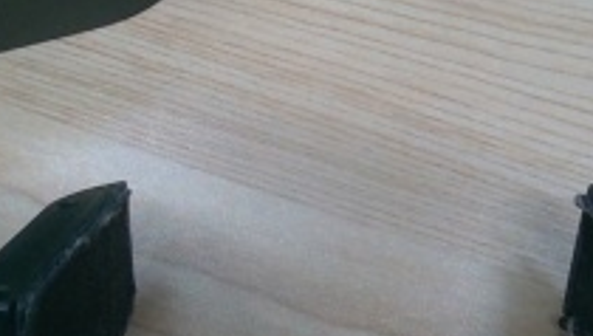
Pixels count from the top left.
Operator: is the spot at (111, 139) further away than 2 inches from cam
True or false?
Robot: True.
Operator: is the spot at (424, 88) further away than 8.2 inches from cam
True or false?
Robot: False.
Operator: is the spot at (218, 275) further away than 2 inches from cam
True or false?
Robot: True.
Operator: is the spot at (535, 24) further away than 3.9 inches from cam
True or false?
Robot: True.
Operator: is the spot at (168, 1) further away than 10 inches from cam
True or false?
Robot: False.
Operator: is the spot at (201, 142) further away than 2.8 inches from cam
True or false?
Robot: True.
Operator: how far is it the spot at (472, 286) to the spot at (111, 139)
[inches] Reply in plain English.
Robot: The straight-line distance between the spot at (472, 286) and the spot at (111, 139) is 2.9 inches.
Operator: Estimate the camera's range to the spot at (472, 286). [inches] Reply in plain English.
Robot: The spot at (472, 286) lies at roughly 4.1 inches from the camera.
